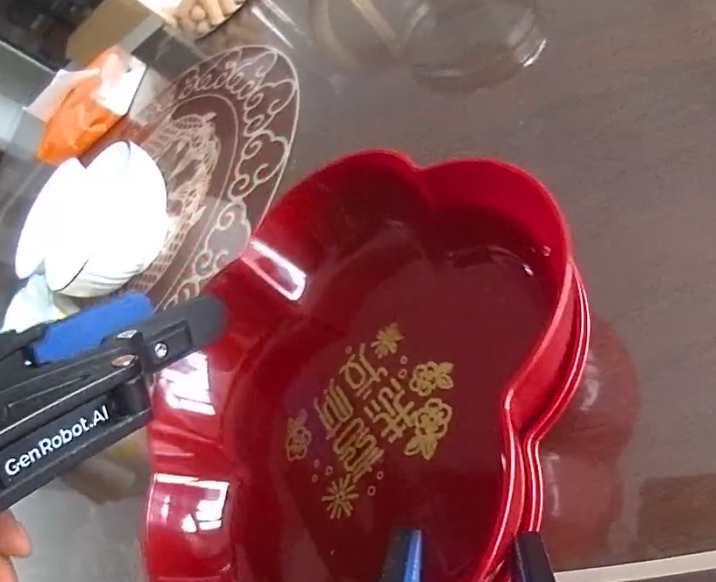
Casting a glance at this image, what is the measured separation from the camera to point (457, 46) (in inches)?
11.23

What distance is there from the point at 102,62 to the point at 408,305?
530 mm

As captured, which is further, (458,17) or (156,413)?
(458,17)

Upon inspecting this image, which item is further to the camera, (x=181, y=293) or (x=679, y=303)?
(x=181, y=293)

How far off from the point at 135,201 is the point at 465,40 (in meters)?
0.222

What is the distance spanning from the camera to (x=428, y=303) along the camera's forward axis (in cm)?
20.0

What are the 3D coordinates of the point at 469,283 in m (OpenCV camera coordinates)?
(0.040, -0.003, 0.192)

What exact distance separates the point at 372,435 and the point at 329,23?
31.4 centimetres

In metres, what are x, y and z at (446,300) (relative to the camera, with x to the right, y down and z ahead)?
(0.032, 0.003, 0.195)

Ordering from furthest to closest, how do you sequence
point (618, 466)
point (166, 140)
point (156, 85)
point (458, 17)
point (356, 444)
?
point (156, 85) → point (166, 140) → point (458, 17) → point (356, 444) → point (618, 466)

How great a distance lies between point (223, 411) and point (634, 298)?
0.174m

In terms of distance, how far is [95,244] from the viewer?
0.320 metres

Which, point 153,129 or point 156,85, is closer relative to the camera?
point 153,129

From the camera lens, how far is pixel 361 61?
1.076ft

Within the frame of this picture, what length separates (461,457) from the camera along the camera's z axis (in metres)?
0.165

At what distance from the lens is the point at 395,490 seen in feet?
0.577

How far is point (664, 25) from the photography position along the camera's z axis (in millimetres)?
216

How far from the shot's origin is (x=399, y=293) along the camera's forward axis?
0.212m

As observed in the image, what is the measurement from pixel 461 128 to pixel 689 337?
14.9cm

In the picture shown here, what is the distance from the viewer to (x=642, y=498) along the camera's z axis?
151 millimetres

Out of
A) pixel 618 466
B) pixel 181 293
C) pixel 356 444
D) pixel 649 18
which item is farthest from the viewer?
pixel 181 293

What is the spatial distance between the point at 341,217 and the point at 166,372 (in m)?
0.096

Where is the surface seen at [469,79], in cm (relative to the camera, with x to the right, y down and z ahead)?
(5.4, -11.5, 26.9)
